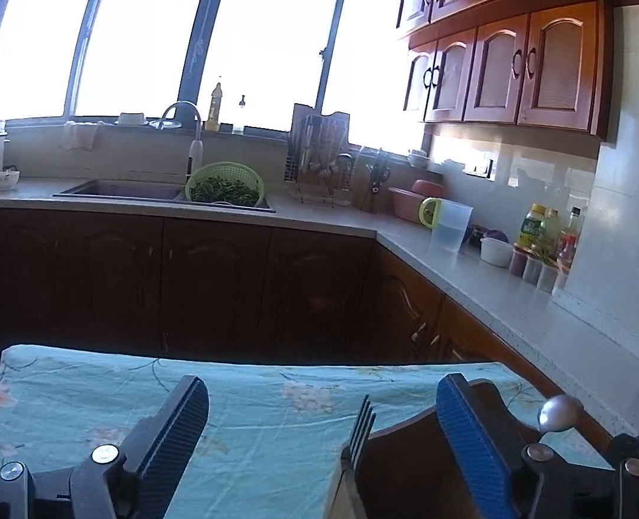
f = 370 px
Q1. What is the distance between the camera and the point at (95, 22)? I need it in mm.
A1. 1329 millimetres

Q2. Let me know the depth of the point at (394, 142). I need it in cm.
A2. 167.8 centimetres

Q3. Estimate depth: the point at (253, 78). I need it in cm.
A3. 151.0 centimetres

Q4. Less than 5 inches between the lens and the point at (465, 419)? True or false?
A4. True

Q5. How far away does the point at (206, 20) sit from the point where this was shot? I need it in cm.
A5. 140.8 centimetres

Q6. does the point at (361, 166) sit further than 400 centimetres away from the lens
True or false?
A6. False

